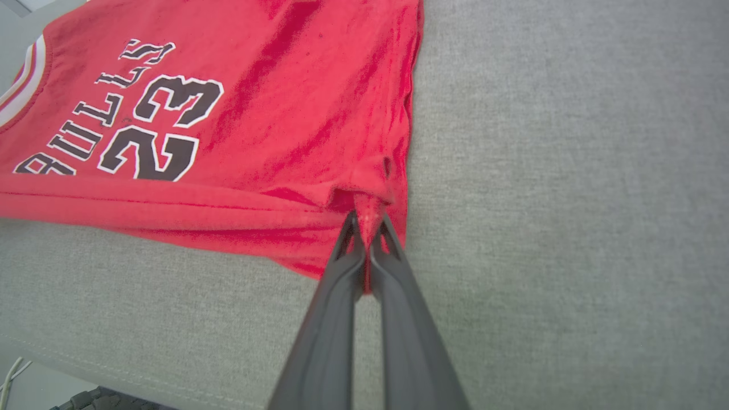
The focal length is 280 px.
What distance is point (264, 199) from the camera at? Answer in cm. Roughly is fine. 16 centimeters
Tell me the distance from the viewpoint to point (392, 169). Answer in cm. Roughly is fine. 15 centimeters
Compute the depth of point (608, 135) in camera coordinates. Answer in cm. Roughly is fine. 14 centimeters
For point (270, 39) and point (144, 296), how much farther from the camera is the first? Answer in cm. Roughly is fine. 4 centimeters
